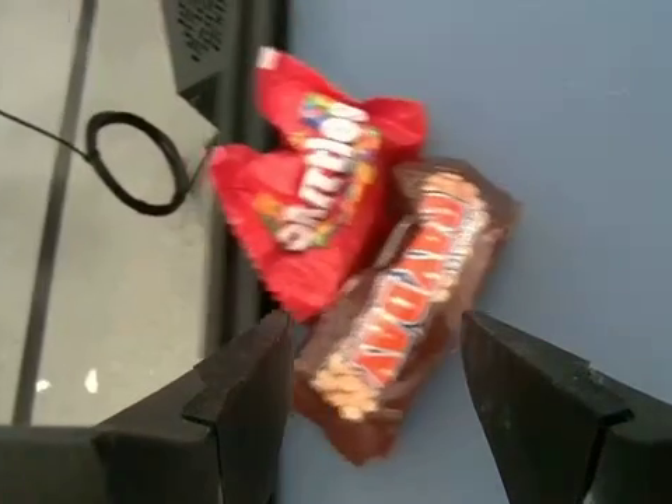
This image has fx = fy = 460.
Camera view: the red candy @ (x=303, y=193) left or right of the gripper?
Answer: left
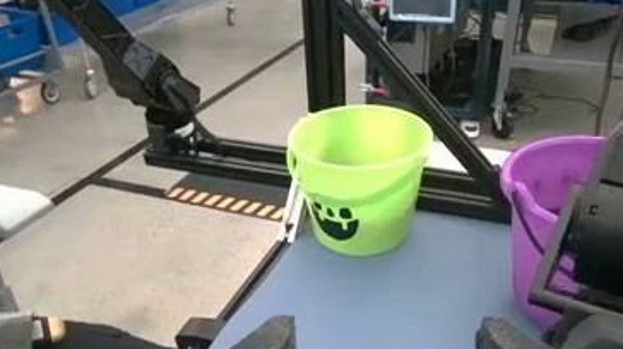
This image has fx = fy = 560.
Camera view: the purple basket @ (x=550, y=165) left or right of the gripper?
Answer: right
